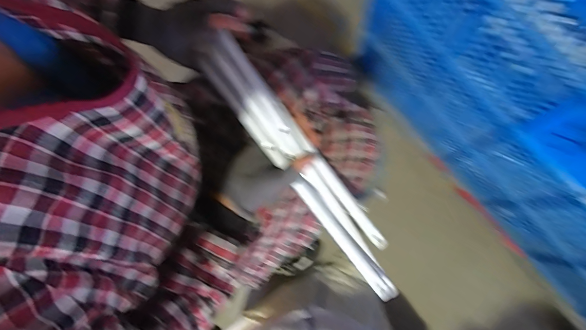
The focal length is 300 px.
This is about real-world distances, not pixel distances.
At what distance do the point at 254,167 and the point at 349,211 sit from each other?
0.137 meters

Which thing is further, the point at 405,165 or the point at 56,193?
the point at 405,165

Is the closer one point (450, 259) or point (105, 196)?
point (105, 196)

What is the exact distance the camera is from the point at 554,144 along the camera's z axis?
45.2cm

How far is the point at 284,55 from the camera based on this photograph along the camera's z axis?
43.4cm

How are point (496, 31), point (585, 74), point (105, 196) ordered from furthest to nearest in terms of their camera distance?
point (496, 31)
point (585, 74)
point (105, 196)

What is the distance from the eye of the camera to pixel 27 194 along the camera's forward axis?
14.7 centimetres

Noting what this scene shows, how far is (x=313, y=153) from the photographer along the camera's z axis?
1.329 feet

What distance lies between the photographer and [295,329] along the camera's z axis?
57.7 centimetres

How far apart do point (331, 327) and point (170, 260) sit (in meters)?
0.400

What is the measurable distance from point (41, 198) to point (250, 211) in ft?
0.793

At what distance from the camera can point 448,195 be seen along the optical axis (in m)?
0.833

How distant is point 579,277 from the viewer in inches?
23.46

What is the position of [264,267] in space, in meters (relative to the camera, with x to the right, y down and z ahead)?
(-0.049, 0.176, 0.517)

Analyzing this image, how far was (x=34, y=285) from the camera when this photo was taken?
0.520ft

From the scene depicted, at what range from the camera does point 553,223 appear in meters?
0.560

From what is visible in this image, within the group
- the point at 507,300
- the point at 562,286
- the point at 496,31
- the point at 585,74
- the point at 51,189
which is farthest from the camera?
the point at 507,300

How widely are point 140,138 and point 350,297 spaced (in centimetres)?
63.9

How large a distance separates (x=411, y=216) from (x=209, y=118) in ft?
2.144

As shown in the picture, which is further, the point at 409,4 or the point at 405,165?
the point at 405,165

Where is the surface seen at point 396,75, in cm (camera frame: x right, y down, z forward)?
(23.8, -20.7, 69.5)

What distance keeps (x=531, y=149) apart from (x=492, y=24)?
22.1 centimetres

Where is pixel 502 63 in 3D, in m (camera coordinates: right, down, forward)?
(0.308, -0.149, 0.442)
